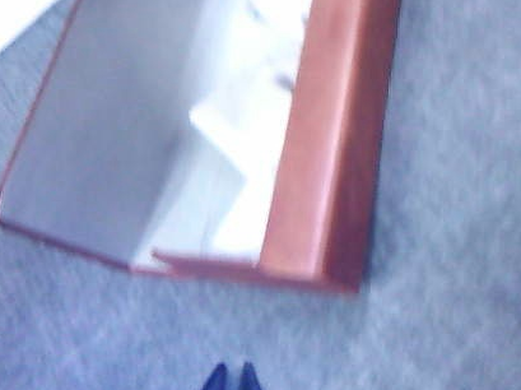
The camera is 19 cm above the table.
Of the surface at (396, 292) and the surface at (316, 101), the surface at (396, 292) is lower.
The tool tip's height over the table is 10 cm.
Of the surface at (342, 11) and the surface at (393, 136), the surface at (393, 136) is lower.
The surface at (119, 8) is 4 cm above the table.
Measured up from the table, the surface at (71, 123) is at 4 cm.
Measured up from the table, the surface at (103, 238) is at 2 cm.
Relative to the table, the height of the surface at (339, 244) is 3 cm.
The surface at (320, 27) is 3 cm above the table.
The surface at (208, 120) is 2 cm above the table.
